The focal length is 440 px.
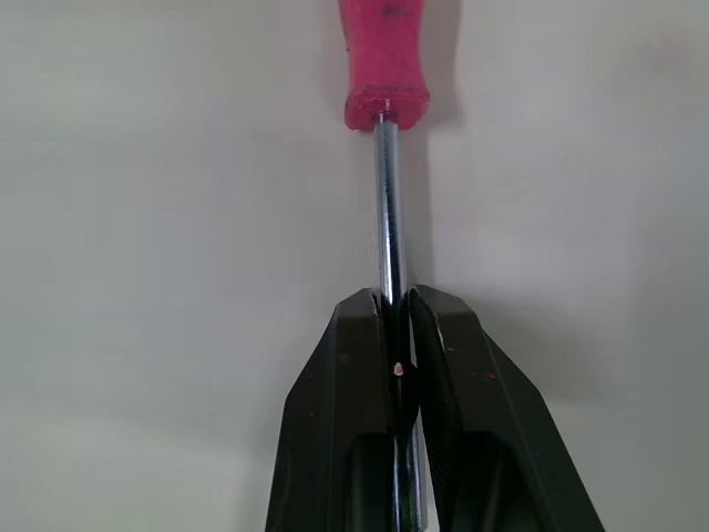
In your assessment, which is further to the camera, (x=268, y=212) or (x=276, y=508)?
(x=268, y=212)

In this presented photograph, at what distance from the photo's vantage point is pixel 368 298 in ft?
0.29

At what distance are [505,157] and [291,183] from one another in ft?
0.16

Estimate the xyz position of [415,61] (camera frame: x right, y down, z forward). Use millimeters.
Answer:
(13, -44, 93)

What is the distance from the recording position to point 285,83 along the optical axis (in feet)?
0.34

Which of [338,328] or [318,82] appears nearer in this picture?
[338,328]

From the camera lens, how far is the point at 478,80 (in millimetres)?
101

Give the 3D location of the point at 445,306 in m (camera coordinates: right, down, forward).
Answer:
(0.017, 0.007, 0.083)

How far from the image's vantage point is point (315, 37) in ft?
0.34

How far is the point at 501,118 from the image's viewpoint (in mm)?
100

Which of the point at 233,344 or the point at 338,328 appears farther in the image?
the point at 233,344

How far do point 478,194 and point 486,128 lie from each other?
1.6 centimetres

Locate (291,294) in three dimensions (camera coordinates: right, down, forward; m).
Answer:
(-0.014, 0.006, 0.098)

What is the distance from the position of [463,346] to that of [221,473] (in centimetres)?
6.4

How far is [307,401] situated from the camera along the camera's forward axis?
64 mm

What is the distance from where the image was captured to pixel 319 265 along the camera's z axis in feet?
0.32

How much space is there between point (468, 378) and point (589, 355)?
45 millimetres

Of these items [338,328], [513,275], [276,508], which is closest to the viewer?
[276,508]

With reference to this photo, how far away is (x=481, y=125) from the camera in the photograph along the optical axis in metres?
0.10

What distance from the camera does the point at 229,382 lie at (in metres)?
0.10

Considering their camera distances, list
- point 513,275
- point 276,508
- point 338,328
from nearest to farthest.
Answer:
point 276,508 < point 338,328 < point 513,275

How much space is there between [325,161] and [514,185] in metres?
0.04
